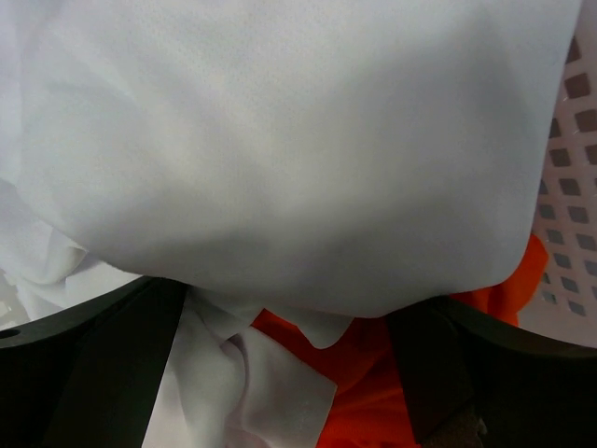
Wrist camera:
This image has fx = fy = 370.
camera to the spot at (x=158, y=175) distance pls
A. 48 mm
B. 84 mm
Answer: B
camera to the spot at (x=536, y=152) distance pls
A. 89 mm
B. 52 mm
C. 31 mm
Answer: A
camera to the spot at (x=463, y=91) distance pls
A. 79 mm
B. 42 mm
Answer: A
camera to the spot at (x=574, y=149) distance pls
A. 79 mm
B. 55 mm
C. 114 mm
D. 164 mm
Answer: C
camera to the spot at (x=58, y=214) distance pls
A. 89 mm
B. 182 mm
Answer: A
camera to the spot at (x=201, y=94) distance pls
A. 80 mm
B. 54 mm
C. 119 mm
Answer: A
